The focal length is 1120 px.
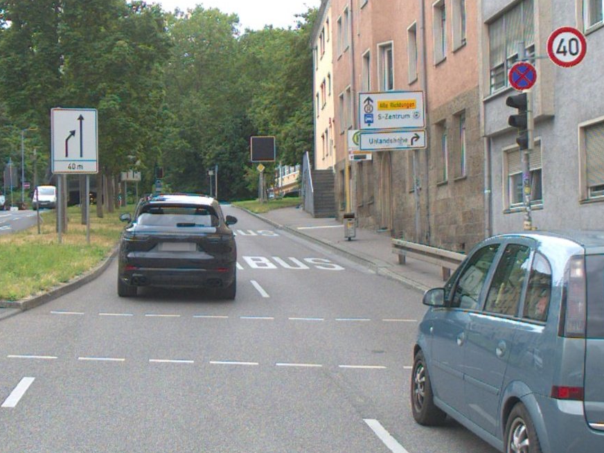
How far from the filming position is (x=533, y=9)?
2203cm

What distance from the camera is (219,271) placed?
17.2 meters

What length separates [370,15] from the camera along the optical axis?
119 feet

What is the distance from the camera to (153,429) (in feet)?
27.9

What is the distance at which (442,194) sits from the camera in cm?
2971

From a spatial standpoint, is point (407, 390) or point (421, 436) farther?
point (407, 390)

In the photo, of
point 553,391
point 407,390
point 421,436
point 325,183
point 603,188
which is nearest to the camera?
point 553,391

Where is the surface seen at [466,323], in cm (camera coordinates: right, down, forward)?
(120, 67, 833)

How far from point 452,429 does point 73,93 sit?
2413 centimetres

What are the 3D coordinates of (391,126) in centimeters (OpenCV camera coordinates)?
(237, -258, 3057)

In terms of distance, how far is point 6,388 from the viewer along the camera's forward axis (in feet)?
32.5

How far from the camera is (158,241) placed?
17.2m

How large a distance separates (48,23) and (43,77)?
187 cm

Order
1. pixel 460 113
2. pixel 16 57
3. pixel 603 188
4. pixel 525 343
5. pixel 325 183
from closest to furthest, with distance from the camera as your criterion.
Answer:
1. pixel 525 343
2. pixel 603 188
3. pixel 460 113
4. pixel 16 57
5. pixel 325 183

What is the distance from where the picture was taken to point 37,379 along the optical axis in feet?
34.4

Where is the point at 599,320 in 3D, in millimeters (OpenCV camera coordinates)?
(1560, 470, 6069)

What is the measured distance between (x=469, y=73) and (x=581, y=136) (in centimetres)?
753

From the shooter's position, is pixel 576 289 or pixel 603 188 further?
pixel 603 188

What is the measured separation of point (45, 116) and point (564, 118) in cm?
1788

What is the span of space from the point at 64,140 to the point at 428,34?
33.4 ft

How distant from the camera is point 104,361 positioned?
38.4ft

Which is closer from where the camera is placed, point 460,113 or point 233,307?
point 233,307

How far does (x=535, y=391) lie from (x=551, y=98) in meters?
15.1
